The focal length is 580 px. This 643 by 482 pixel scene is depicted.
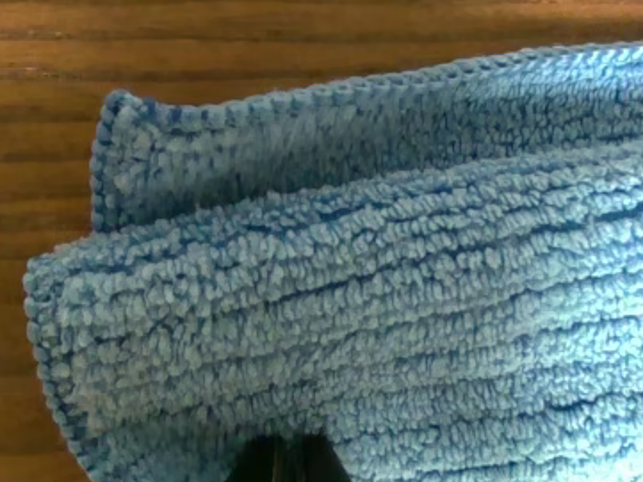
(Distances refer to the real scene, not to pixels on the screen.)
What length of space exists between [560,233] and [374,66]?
39 mm

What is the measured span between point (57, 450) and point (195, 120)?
5.6 cm

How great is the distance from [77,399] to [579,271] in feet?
0.249

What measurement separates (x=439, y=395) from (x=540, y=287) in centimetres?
2.3

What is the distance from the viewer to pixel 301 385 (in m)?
0.084

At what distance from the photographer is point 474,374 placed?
89 mm

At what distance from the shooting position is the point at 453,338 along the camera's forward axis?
0.088 meters

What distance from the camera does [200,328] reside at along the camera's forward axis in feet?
0.257

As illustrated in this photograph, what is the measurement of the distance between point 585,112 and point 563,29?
0.053 ft

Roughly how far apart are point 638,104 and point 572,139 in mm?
14

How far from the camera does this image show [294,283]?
8.1cm

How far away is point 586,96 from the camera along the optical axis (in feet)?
0.323

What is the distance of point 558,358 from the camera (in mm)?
92

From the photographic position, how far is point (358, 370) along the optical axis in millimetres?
85

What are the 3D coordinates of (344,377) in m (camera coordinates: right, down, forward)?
(0.003, 0.020, 0.085)

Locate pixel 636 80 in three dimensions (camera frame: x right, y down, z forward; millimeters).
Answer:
(53, -27, 101)

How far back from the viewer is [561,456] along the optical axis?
9.3cm

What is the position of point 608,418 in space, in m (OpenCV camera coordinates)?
(0.046, 0.029, 0.094)
